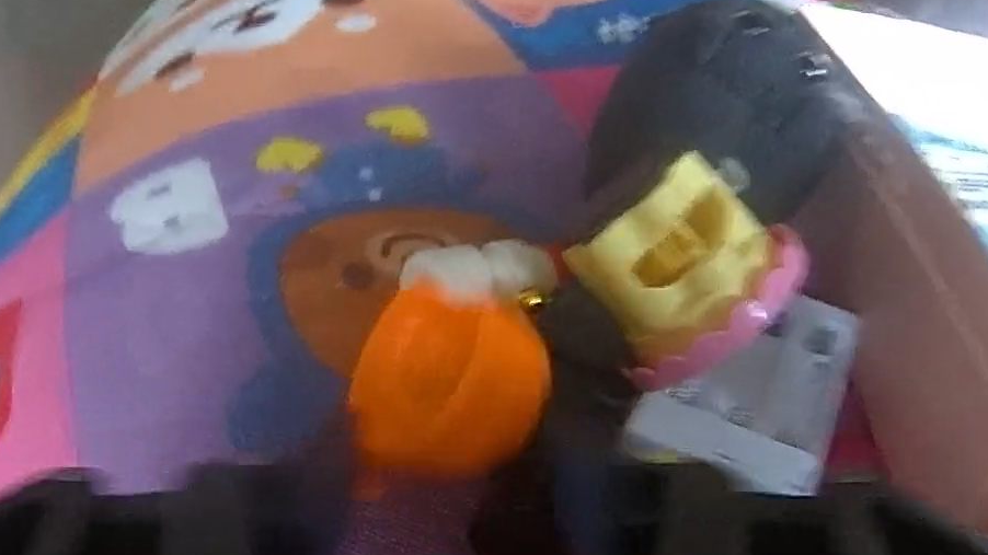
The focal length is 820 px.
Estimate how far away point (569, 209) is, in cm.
27.6
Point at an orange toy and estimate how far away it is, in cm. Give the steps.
Location: (449, 378)
Endpoints: (353, 369), (544, 403)
Apparent span = sqrt((544 - 353)^2 + (403 - 369)^2) = 194 px
Physical span ≈ 4.2 cm
Depth = focal length * physical span / apparent span = 820 * 4.2 / 194 = 17.8 cm
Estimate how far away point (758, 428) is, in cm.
18.1
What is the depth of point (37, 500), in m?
0.083
